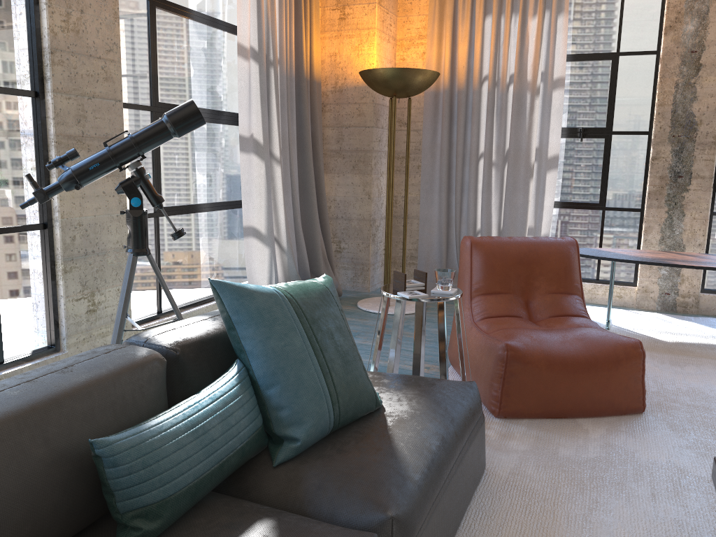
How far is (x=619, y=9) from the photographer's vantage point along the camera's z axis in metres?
4.97

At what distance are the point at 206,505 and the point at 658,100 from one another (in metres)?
4.79

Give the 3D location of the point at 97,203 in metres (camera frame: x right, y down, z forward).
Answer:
(-1.36, -0.34, 3.24)

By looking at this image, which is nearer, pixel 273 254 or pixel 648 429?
pixel 648 429

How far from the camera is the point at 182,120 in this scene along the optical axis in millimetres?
2608

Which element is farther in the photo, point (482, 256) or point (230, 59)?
point (230, 59)

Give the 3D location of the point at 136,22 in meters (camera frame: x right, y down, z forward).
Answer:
(-1.24, -1.38, 3.48)

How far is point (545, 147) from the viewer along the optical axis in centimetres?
508

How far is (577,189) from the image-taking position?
17.4 ft

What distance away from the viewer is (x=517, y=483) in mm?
2276

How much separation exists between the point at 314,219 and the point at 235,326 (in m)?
3.24

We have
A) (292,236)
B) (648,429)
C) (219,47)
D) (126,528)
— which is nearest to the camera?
(126,528)

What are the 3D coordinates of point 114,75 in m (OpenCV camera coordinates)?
(-1.29, -1.02, 3.27)

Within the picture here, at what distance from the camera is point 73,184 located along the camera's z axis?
2.55 m

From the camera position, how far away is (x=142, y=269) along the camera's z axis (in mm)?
3702

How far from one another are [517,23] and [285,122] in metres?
2.14

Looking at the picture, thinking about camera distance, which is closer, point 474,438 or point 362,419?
point 362,419

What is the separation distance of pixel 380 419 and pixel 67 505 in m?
0.90

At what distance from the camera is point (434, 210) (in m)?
5.54

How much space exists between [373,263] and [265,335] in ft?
12.9

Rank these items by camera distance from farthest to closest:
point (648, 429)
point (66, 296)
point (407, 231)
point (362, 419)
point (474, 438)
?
point (407, 231), point (66, 296), point (648, 429), point (474, 438), point (362, 419)

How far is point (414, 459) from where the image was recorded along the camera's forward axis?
1.69 m

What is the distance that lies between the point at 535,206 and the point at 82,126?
11.7 ft
